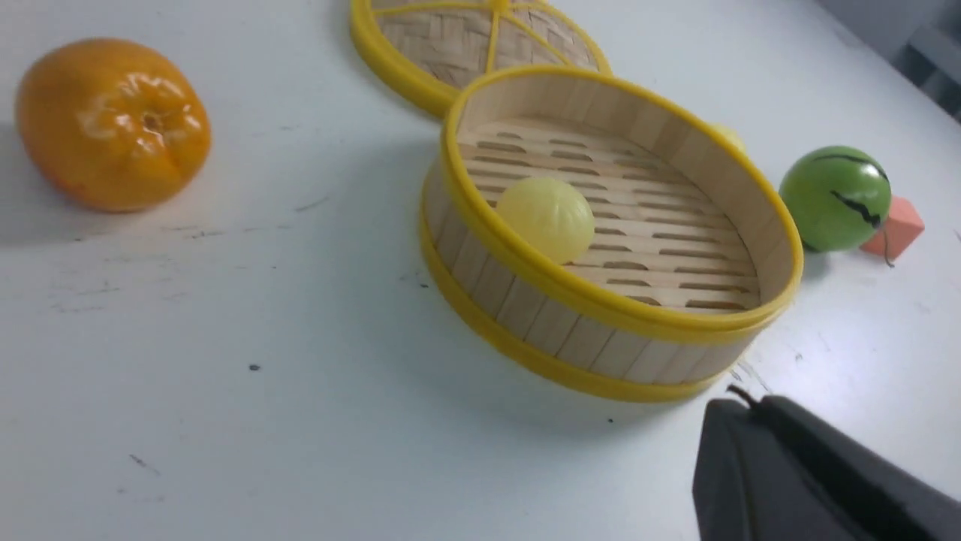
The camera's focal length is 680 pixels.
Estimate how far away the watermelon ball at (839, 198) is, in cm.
50.2
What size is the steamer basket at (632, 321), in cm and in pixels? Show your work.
Real size ≈ 19.5 cm
Edge pixels: (439, 155), (770, 321)
Size in pixels = √((770 - 439)² + (321 - 155)²) = 370 px
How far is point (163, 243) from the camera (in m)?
0.340
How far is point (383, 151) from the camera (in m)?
0.451
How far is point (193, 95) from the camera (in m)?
0.332
